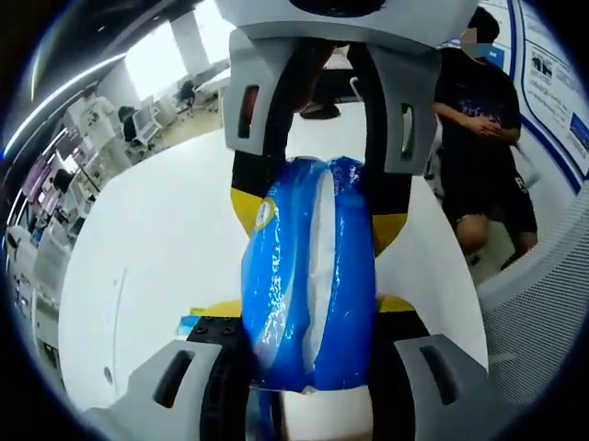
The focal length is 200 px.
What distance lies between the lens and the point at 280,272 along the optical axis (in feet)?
0.262

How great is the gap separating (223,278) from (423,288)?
24.2cm

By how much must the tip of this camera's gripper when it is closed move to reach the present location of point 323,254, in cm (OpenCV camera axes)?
(1.2, -3.2, -3.9)

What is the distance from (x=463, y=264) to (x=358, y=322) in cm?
21.4

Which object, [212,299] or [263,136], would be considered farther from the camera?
[212,299]

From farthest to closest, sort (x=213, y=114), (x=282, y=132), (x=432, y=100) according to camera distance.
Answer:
(x=213, y=114) → (x=282, y=132) → (x=432, y=100)

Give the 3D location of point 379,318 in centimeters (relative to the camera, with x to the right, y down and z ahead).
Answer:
(3.5, 4.8, 7.5)

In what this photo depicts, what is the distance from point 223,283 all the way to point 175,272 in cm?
9.4

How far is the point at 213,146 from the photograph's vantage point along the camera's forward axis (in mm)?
447

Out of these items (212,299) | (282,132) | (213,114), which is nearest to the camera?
(282,132)

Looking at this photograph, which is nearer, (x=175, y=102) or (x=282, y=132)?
(x=282, y=132)

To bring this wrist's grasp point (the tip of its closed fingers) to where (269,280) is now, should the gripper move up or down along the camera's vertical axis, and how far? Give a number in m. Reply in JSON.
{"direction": "up", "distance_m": 0.022}

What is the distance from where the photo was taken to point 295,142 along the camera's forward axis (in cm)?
38.2

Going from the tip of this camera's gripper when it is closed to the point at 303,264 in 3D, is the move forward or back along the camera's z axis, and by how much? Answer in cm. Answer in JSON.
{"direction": "back", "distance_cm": 4.3}

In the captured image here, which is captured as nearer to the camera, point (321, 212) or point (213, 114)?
point (321, 212)

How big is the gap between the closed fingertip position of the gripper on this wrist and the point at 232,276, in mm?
136

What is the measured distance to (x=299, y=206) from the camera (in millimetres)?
98

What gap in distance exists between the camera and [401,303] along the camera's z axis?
0.281 ft

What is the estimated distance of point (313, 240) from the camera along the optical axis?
89mm

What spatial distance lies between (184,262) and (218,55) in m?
4.712

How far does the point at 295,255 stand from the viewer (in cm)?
8.3

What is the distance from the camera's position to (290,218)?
0.094m

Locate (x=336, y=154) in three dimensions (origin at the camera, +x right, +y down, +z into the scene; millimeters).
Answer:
(60, -105, 338)

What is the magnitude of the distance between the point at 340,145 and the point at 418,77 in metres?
0.307

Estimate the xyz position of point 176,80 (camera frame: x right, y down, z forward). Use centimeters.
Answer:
(-291.6, -305.7, 297.0)

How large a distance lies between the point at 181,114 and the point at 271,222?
4.980 meters

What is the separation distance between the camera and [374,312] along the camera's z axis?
7.4cm
